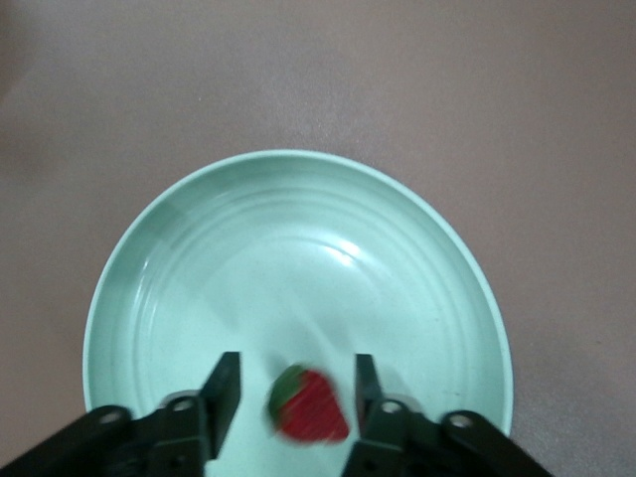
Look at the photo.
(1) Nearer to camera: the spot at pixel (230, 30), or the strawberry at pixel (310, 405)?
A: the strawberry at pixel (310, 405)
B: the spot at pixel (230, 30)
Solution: A
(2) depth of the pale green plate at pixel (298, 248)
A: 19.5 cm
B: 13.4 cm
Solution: A
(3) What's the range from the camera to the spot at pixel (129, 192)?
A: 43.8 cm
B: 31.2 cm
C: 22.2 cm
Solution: C
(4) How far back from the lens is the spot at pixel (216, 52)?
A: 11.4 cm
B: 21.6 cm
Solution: B
